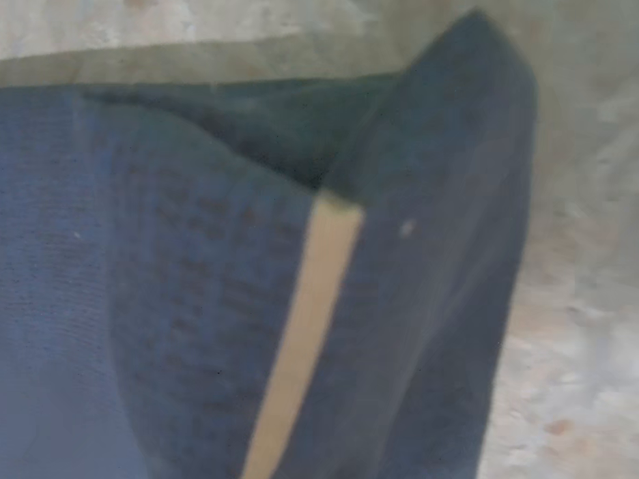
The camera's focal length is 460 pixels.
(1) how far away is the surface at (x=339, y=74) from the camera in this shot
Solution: 13.4 cm
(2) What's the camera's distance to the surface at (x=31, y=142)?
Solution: 14.2 cm
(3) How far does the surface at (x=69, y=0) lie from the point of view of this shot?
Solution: 13.8 cm
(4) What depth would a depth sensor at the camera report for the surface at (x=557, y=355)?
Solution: 13.9 cm
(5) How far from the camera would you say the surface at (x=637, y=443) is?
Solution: 14.0 cm
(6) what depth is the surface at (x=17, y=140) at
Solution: 14.2 cm
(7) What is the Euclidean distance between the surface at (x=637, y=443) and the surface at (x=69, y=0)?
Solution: 20.0 cm
